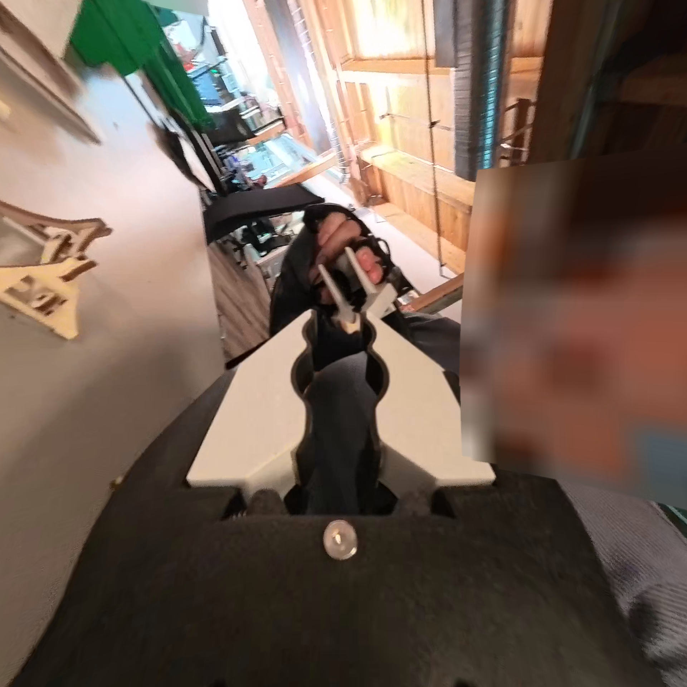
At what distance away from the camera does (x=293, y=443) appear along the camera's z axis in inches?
2.78

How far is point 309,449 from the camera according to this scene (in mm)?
72

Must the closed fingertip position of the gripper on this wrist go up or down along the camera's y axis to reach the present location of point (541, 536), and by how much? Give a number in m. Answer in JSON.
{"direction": "down", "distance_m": 0.052}

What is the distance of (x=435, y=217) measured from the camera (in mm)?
4541

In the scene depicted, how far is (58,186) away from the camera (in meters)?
0.176

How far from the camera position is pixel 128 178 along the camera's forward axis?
0.944ft

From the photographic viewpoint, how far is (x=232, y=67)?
4656 mm

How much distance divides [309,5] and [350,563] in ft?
20.012

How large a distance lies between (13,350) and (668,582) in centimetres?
37.2

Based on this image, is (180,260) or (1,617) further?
(180,260)

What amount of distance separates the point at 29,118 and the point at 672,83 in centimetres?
286.1

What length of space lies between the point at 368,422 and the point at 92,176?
315mm

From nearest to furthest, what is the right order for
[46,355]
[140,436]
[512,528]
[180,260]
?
[512,528]
[46,355]
[140,436]
[180,260]

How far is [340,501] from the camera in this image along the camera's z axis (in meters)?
0.254

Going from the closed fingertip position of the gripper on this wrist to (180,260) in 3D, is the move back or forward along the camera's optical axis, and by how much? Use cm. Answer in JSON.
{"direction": "forward", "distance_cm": 15.6}

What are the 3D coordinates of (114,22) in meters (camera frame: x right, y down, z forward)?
(-0.264, -0.370, 0.331)

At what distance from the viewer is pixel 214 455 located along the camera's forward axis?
6.8 centimetres

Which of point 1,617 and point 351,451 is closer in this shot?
point 1,617

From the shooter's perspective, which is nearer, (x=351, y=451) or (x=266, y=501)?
(x=266, y=501)

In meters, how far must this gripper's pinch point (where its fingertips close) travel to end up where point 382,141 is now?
5.970

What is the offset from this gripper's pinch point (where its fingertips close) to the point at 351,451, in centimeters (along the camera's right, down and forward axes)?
(0.8, 12.2, 13.1)

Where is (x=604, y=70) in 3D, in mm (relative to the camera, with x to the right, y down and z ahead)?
(1682, -1758, 1855)

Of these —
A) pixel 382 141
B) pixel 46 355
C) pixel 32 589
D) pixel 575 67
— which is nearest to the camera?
pixel 32 589

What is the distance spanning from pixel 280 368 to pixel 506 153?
3841 millimetres

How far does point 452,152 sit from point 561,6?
1.895m

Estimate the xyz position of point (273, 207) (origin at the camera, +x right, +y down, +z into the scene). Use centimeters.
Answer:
(-27.0, -52.5, 111.1)

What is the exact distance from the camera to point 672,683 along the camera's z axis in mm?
164
